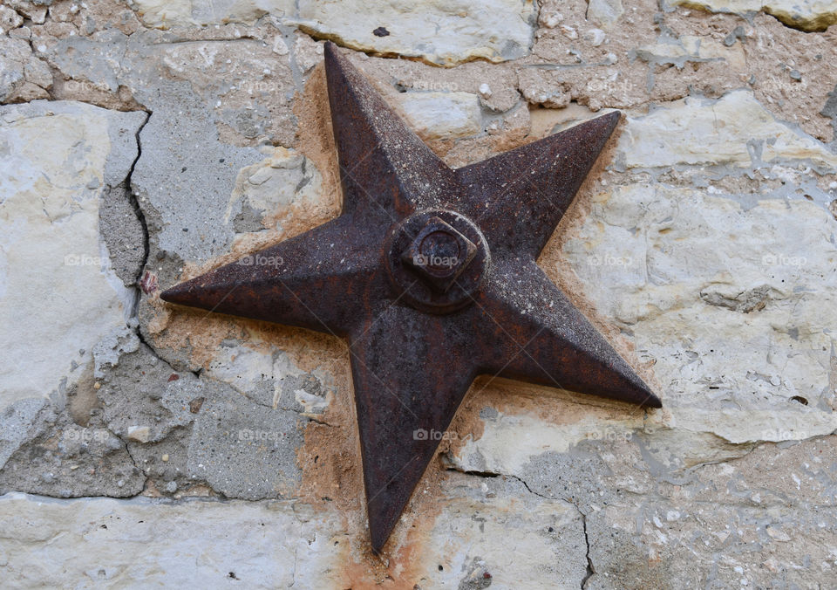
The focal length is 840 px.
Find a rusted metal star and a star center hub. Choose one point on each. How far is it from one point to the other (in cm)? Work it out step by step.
Rusted metal star: pixel (430, 284), depth ≈ 44.4 cm
Star center hub: pixel (437, 260), depth ≈ 43.0 cm
Difference in the image plane ≈ 1.2 cm
Depth difference = 44.4 - 43.0 = 1.4 cm
Distance = √(difference in the image plane² + depth difference²) = √(1.2² + 1.4²) = 1.8 cm
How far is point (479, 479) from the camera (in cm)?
46.4
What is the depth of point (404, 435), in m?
0.447
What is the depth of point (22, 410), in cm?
44.5
